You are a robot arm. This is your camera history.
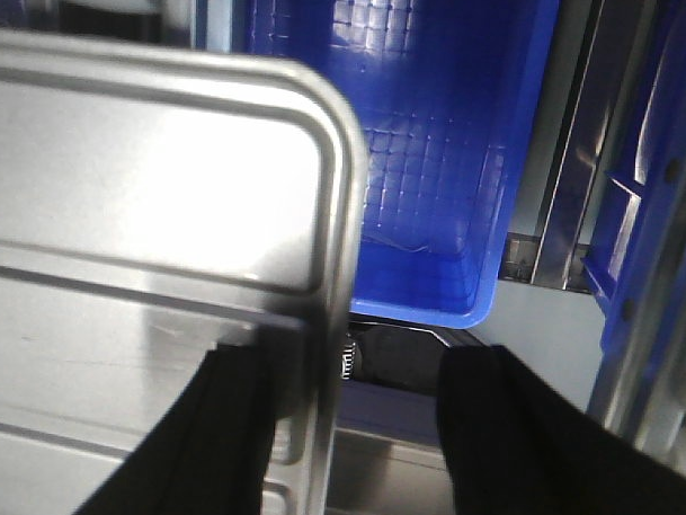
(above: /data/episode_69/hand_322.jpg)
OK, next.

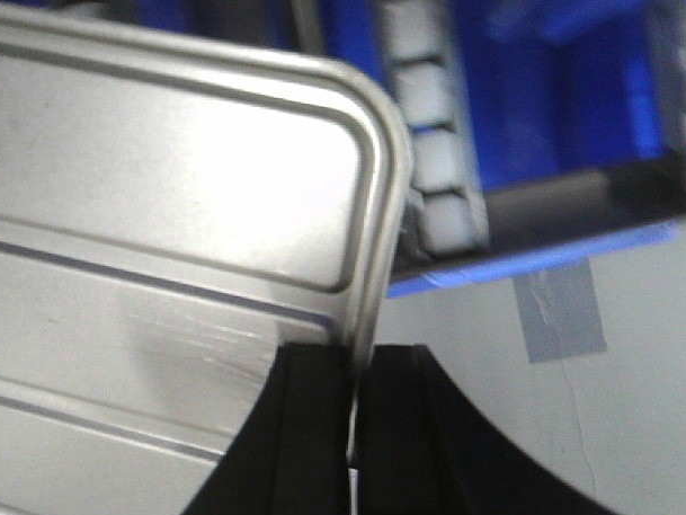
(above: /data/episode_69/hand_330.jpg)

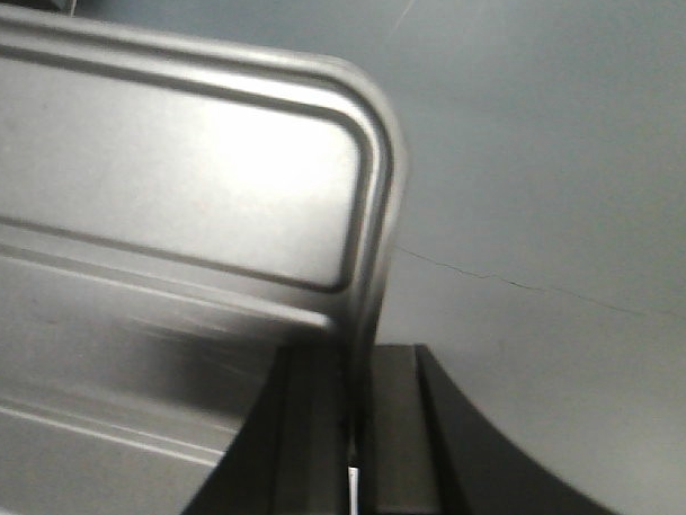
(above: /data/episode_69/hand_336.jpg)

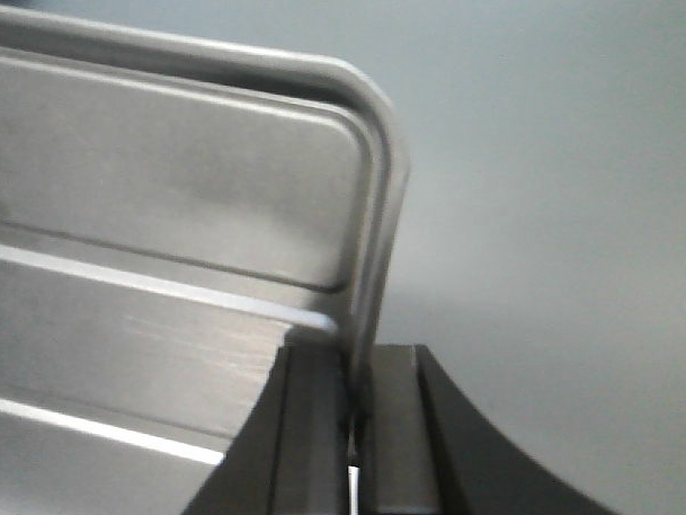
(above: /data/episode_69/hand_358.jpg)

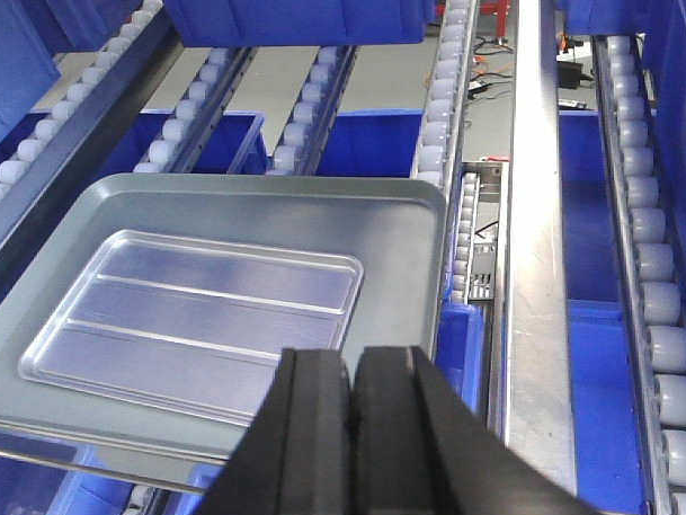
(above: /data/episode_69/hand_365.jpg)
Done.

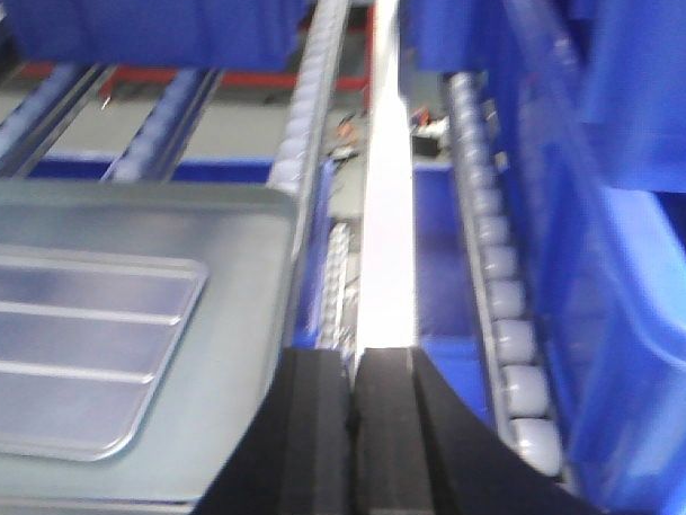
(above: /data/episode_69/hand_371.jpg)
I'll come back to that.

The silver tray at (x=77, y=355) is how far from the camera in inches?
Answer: 13.2 inches.
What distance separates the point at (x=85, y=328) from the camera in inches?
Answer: 13.8 inches.
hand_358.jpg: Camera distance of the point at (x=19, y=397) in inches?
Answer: 5.7 inches.
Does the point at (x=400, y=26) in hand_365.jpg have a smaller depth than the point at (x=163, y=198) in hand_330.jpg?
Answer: No.
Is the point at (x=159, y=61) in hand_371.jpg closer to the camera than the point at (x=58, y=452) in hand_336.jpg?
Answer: No.
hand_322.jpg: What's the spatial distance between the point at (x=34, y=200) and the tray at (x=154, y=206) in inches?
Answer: 1.0 inches.
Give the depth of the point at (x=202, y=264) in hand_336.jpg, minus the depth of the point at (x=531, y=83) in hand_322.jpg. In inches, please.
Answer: -12.7 inches.
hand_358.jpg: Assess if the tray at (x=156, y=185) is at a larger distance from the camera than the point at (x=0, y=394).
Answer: No.
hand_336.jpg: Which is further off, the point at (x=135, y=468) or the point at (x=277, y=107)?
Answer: The point at (x=135, y=468).
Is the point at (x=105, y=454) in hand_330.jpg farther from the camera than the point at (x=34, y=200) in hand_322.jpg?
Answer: Yes.
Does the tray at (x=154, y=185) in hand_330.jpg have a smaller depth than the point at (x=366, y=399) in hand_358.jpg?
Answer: No.
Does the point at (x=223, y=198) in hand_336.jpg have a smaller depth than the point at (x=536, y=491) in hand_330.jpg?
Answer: No.
